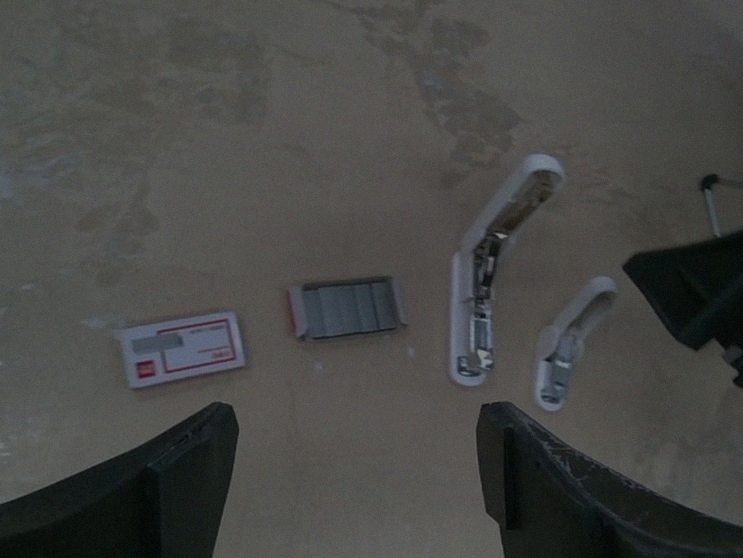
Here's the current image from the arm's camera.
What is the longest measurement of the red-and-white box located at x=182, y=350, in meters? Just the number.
0.069
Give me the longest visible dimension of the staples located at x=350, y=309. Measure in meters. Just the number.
0.078
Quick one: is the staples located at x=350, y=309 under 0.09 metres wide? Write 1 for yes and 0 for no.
1
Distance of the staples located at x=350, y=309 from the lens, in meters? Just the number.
0.402
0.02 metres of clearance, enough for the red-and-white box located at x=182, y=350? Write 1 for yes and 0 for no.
0
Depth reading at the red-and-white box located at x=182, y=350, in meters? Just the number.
0.346
